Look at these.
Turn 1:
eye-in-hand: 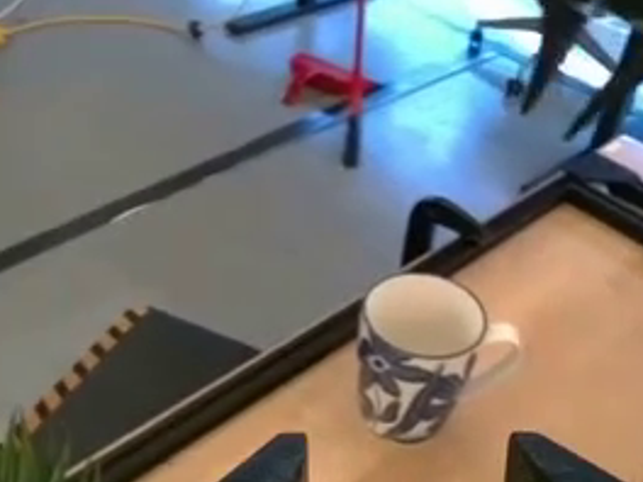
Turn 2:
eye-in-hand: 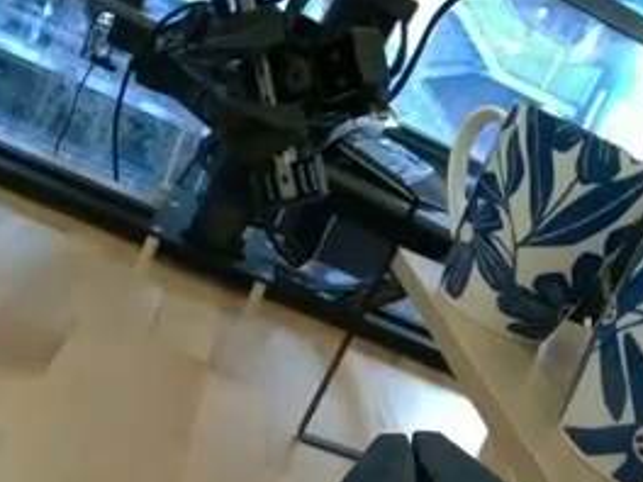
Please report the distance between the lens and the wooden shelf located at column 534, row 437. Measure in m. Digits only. 0.29
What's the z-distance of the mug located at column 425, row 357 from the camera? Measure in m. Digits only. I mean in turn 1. 0.51
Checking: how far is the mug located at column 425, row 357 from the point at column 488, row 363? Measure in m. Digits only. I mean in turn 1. 0.10
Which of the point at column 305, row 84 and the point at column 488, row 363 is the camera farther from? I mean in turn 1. point at column 305, row 84
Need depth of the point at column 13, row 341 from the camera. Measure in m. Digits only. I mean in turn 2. 0.48
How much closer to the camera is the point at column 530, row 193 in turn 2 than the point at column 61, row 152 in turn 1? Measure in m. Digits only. 2.01
